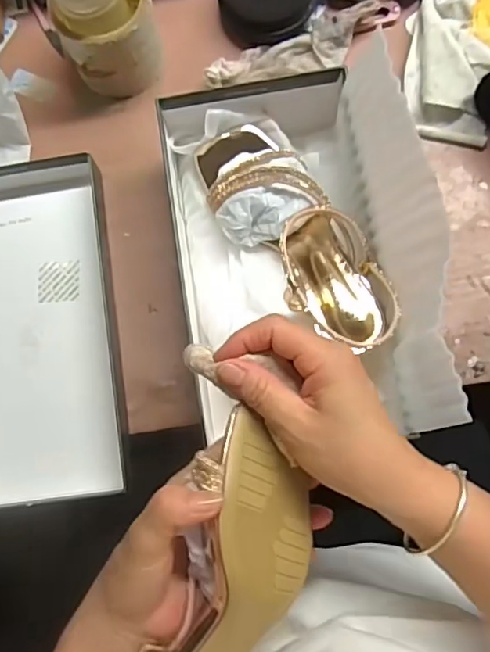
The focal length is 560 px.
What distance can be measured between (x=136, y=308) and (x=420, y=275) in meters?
0.261

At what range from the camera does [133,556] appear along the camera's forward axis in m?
0.295

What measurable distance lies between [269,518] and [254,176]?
0.893ft

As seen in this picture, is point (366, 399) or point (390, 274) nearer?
point (366, 399)

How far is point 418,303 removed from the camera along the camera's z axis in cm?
38.4

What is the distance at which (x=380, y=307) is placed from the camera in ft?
1.427

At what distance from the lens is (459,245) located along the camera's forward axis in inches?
20.32

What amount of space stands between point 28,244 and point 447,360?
0.394 m

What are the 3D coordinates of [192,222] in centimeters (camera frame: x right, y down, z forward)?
(-4.7, -9.3, 50.0)

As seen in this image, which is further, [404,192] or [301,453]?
[404,192]

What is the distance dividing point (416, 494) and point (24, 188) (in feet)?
1.598

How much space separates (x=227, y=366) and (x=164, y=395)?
0.657 ft

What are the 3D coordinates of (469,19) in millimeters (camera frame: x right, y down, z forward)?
(202, -277, 520)

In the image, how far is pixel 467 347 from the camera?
49.8 cm

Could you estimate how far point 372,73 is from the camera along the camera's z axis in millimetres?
398

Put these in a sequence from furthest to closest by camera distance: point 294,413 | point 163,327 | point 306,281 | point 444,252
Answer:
point 163,327 > point 306,281 > point 444,252 > point 294,413

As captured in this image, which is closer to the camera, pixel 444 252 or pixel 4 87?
pixel 444 252

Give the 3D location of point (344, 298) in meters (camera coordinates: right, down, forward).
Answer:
(0.079, -0.022, 0.450)

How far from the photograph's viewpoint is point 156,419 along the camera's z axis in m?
0.508

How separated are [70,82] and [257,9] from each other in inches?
7.71

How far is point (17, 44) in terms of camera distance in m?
0.572

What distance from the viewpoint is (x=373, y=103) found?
405 mm

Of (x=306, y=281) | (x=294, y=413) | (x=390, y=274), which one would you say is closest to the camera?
(x=294, y=413)
